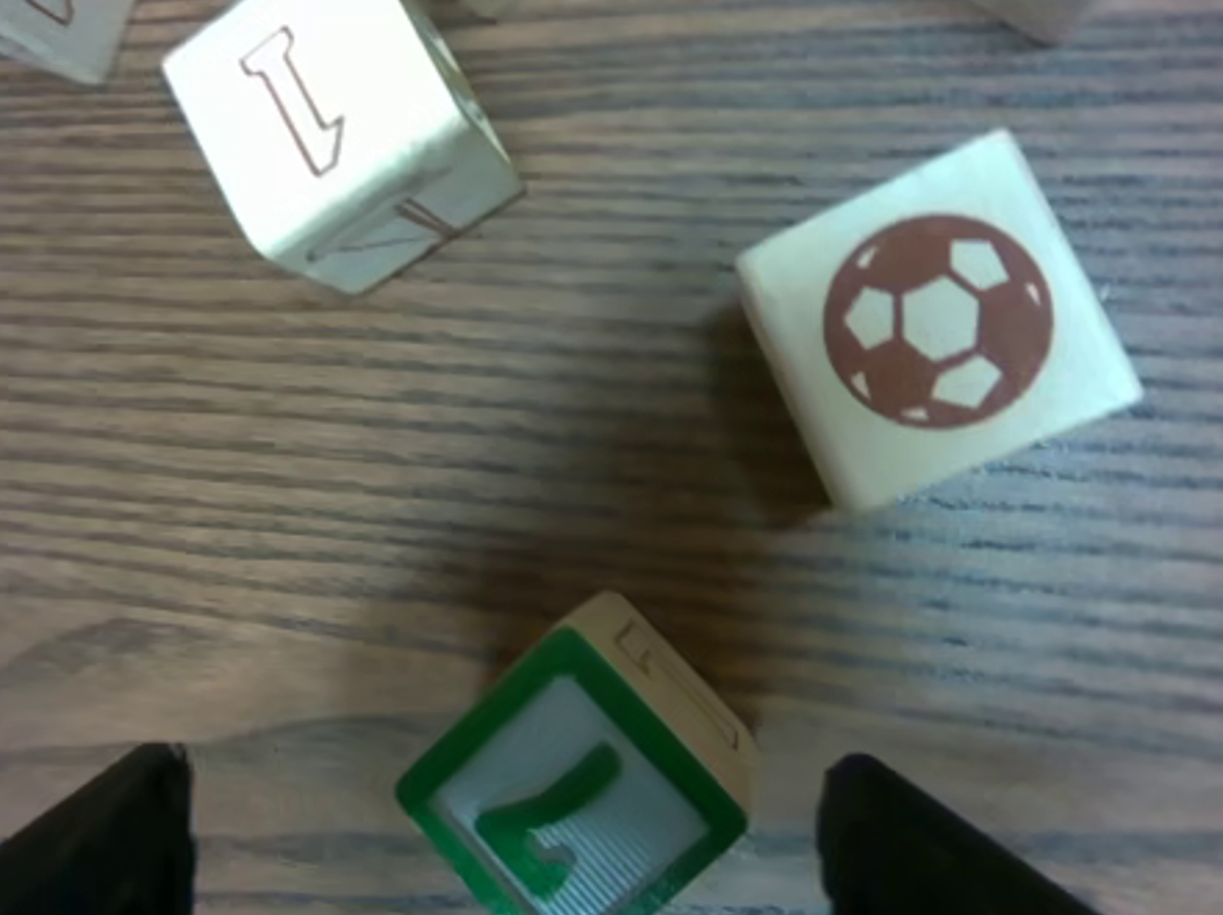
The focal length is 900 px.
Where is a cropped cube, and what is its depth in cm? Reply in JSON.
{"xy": [575, 794], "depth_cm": 9.7}
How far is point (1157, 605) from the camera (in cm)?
11.0
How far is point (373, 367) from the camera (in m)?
0.137
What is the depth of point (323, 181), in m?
0.106
